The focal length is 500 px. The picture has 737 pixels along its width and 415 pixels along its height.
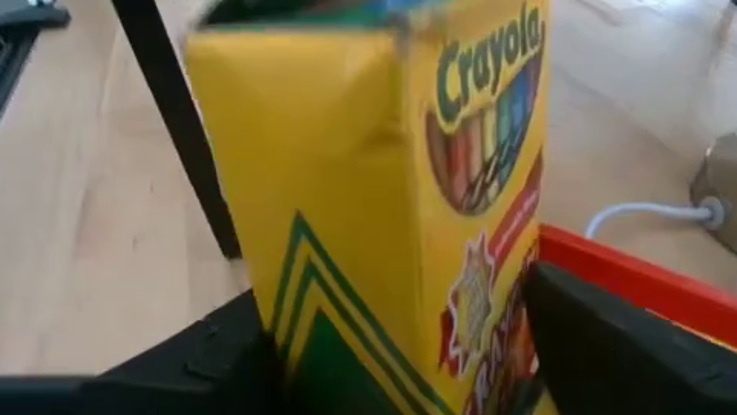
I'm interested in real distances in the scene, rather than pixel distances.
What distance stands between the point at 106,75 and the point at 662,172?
13.28 inches

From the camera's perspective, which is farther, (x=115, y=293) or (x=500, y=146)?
(x=115, y=293)

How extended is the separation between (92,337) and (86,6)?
360mm

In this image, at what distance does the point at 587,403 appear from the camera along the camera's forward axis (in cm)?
8.1

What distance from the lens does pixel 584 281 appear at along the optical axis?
97mm

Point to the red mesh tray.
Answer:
[694,291]

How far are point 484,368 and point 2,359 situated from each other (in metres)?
0.174

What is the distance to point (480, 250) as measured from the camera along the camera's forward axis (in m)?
0.076

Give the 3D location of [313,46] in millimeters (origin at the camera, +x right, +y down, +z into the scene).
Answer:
(-6, -17, 52)

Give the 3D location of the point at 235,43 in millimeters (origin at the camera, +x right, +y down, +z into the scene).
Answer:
(-15, -18, 56)

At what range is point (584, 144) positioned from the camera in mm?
250

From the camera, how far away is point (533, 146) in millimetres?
90

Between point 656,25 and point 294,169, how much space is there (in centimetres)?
38.7

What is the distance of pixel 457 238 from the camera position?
0.223ft

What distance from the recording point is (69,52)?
1.181ft

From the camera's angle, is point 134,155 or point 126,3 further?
point 134,155

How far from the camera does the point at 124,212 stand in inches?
9.04

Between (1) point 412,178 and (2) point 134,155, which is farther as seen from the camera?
(2) point 134,155
